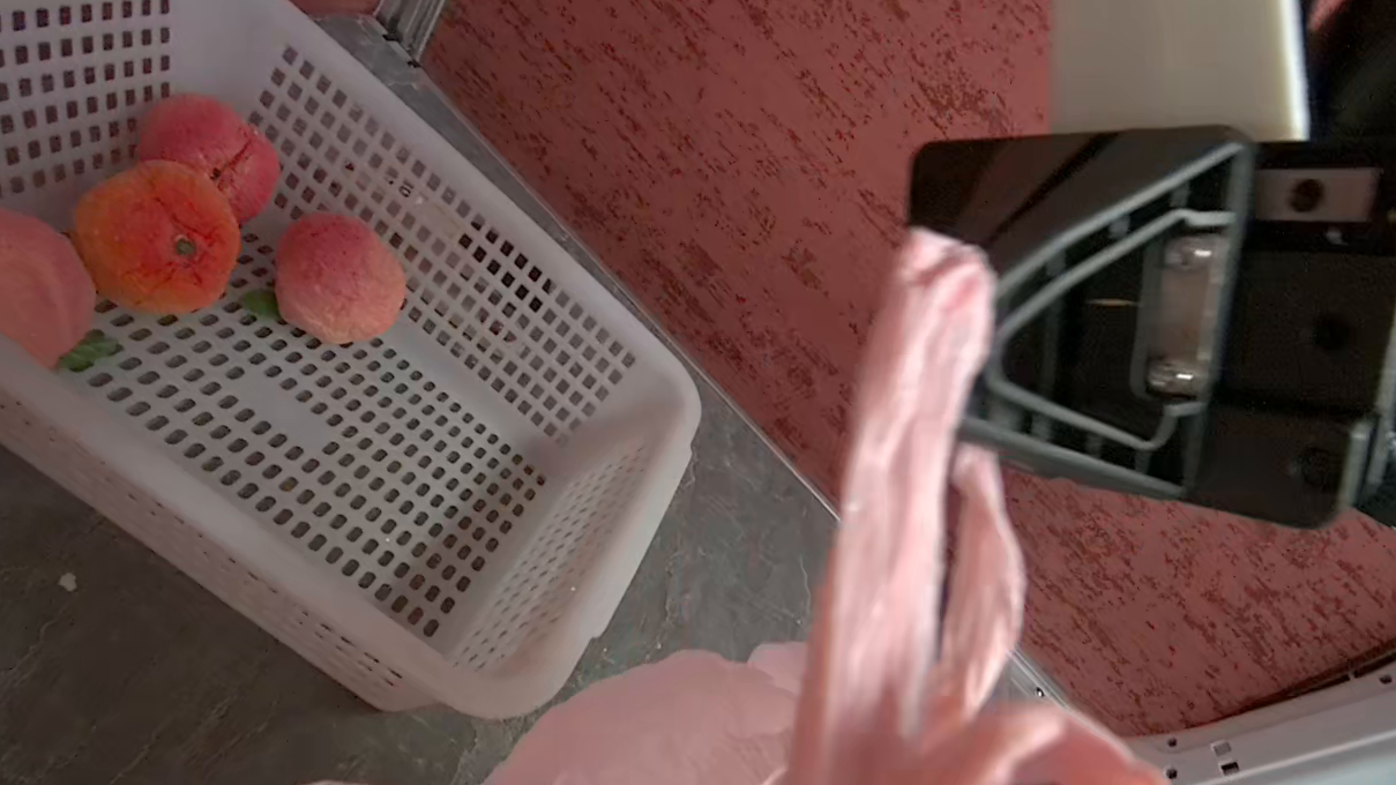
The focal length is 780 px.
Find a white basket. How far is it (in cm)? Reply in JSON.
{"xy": [417, 491], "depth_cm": 43.6}
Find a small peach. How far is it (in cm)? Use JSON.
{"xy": [340, 275], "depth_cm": 41.2}
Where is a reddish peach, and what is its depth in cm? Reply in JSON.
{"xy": [155, 222], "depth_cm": 35.5}
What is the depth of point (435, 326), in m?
0.49
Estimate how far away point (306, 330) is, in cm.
42.7
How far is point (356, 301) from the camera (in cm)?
42.2
